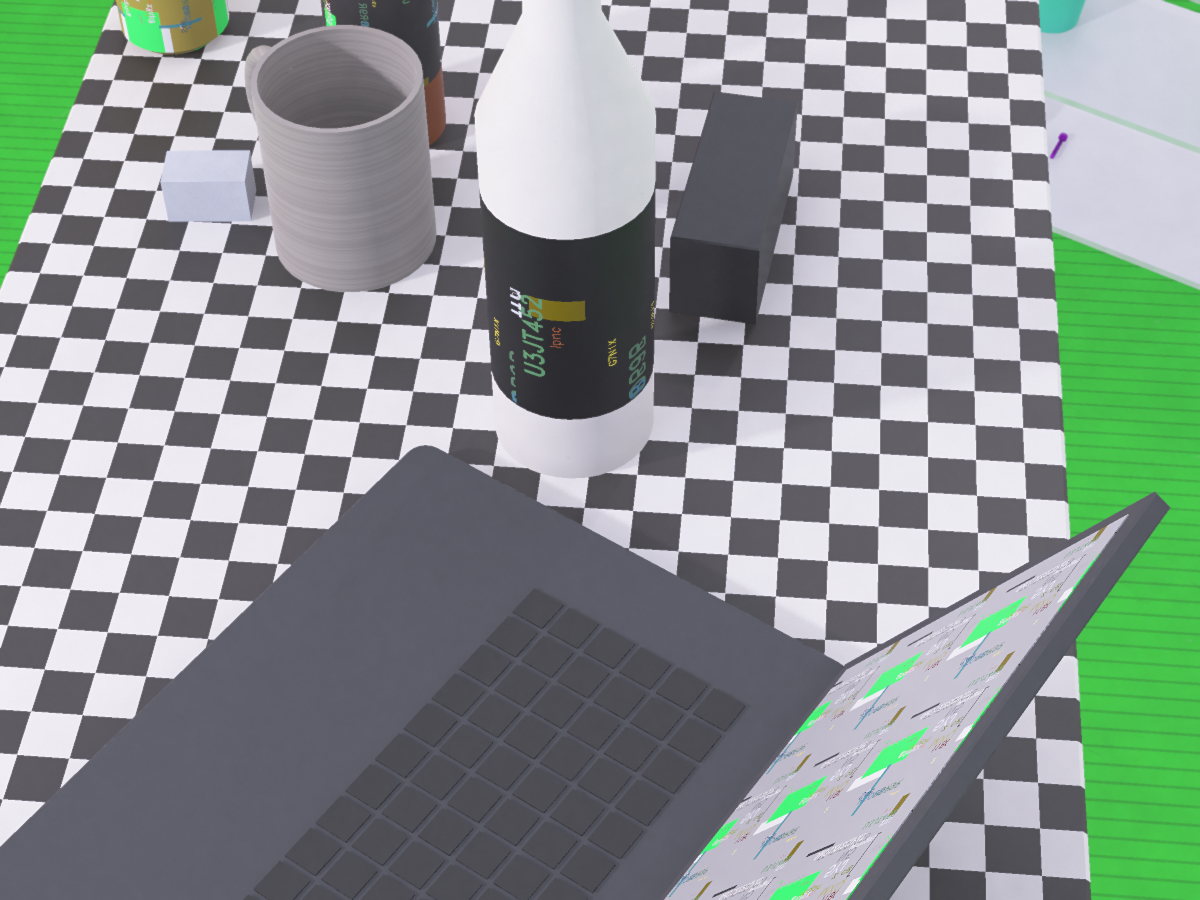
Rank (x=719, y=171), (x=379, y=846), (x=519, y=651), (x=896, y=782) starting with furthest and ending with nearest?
(x=719, y=171)
(x=519, y=651)
(x=379, y=846)
(x=896, y=782)

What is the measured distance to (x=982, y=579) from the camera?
3.366 feet

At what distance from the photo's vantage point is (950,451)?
1.079 meters

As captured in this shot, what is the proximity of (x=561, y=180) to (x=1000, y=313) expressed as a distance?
11.85 inches

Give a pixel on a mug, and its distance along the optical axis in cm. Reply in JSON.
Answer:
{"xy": [346, 177], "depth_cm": 110.2}

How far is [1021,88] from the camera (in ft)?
4.139

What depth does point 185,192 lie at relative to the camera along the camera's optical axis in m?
1.181

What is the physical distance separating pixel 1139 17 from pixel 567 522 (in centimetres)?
147.3

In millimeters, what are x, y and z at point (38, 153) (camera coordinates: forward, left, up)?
(2453, 602, 318)

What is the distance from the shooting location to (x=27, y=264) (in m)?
1.175

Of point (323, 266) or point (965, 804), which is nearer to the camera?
point (965, 804)

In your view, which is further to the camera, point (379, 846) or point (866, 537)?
point (866, 537)

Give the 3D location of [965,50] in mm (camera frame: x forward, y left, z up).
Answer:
(1285, -205, 224)

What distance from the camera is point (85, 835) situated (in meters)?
0.926

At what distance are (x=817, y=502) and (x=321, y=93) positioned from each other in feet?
1.095

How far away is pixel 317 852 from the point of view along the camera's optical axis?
918 millimetres

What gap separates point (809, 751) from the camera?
35.40 inches

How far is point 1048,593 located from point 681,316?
1.243 ft
